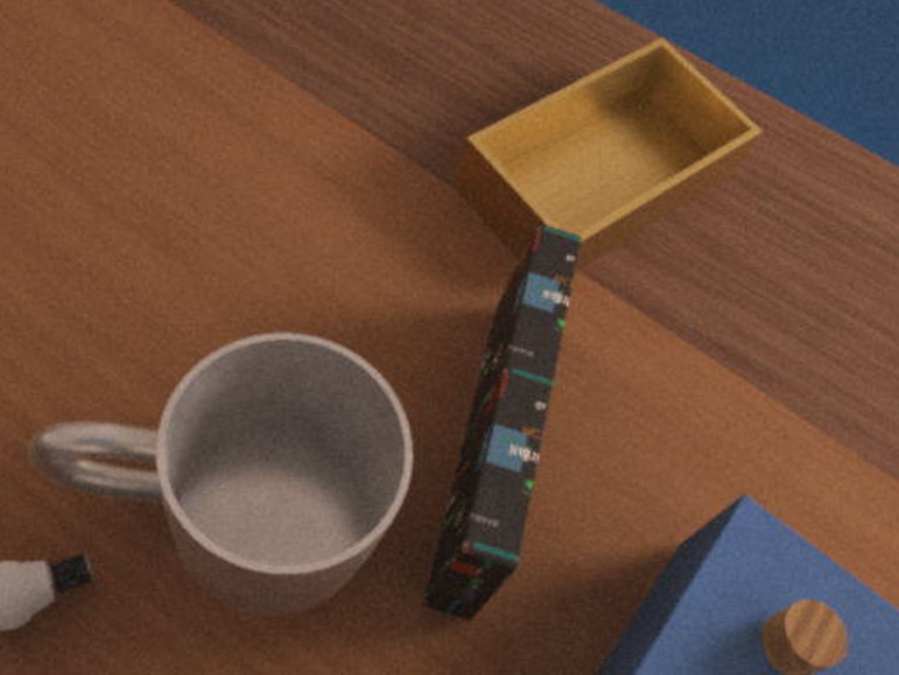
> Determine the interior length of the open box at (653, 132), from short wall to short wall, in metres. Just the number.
0.107
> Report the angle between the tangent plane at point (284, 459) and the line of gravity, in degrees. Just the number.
90
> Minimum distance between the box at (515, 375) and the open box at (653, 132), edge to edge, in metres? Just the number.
0.015
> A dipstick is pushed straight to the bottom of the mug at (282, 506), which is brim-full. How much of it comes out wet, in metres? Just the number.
0.056
